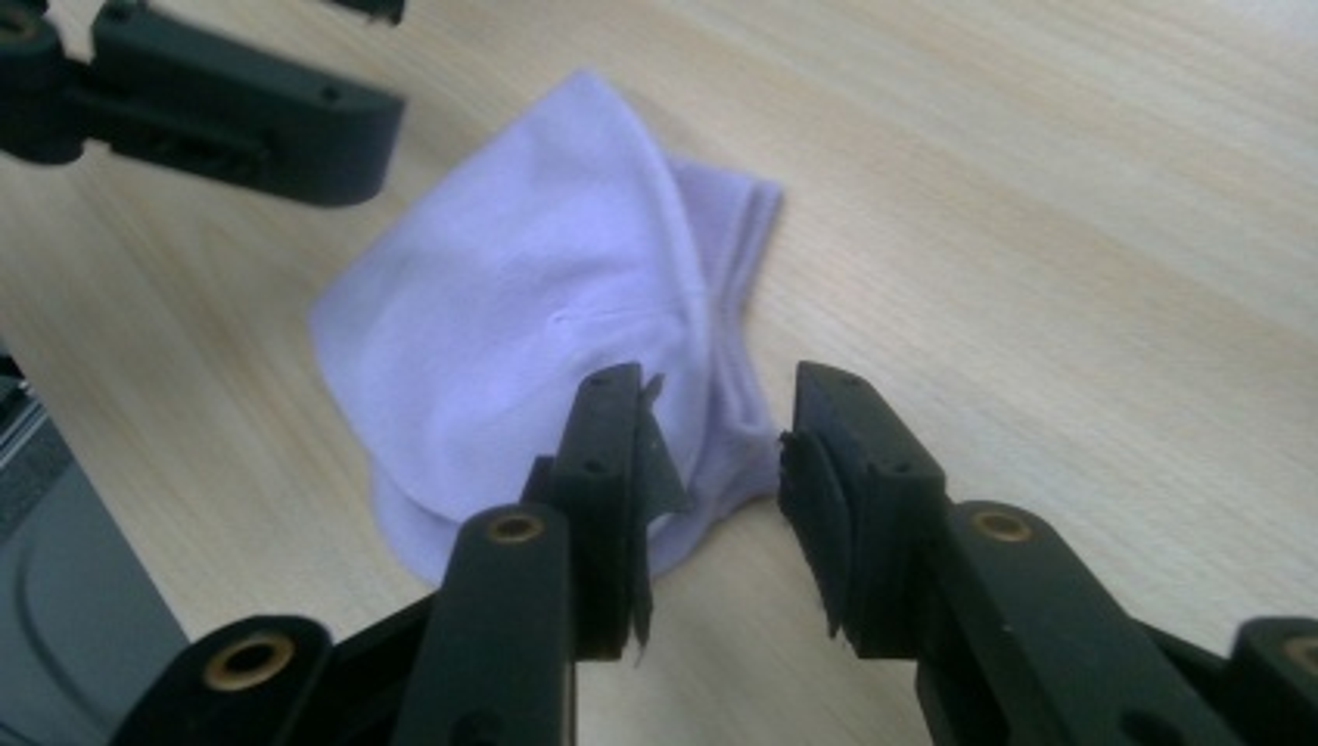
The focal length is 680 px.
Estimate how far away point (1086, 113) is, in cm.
13.6
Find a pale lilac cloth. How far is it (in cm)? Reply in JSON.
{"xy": [564, 268], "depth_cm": 13.3}
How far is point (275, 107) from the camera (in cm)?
10.1
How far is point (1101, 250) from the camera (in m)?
0.127
